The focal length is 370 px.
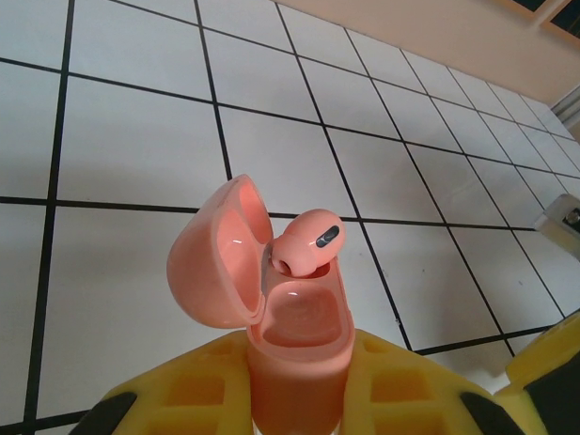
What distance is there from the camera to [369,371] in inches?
2.74

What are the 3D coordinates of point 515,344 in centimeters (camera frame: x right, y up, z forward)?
(17.3, -9.8, 28.5)

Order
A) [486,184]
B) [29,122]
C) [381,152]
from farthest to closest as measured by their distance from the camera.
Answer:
1. [486,184]
2. [381,152]
3. [29,122]

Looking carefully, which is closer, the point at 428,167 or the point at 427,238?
the point at 427,238

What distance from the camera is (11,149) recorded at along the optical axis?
0.189m

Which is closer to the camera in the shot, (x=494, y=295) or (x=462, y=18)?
(x=494, y=295)

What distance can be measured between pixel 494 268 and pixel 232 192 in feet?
1.028

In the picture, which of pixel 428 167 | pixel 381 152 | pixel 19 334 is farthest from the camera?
pixel 428 167

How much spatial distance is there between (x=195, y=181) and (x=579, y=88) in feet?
2.622

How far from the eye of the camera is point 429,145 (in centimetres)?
40.3

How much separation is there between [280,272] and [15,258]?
0.454 ft

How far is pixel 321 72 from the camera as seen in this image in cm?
38.4

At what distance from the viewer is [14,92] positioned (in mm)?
208

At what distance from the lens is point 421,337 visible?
0.806ft

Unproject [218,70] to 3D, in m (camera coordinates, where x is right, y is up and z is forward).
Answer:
(-0.059, 0.121, 0.306)

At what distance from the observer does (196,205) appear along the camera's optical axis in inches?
8.77

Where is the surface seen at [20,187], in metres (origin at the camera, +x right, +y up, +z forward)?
(-0.134, 0.015, 0.180)

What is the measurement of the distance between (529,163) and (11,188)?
1.888 feet

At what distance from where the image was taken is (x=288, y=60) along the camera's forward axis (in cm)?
36.7

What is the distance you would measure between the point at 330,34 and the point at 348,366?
452mm

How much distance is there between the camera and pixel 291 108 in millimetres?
324

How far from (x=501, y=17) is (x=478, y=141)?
0.204m
